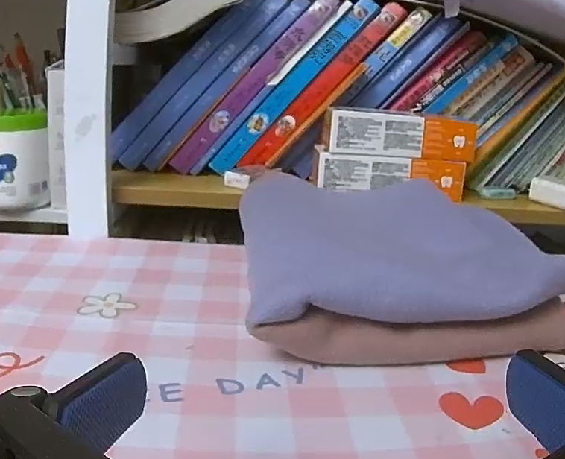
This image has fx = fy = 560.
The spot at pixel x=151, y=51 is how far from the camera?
It's roughly 549 millimetres from the lens.
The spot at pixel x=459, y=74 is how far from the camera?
It's roughly 548 millimetres from the lens.
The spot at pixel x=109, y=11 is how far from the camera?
It's roughly 433 millimetres from the lens.
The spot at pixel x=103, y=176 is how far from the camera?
It's roughly 472 millimetres from the lens.
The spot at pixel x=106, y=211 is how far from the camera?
It's roughly 484 millimetres from the lens.
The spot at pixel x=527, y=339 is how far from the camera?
It's roughly 305 millimetres from the lens.
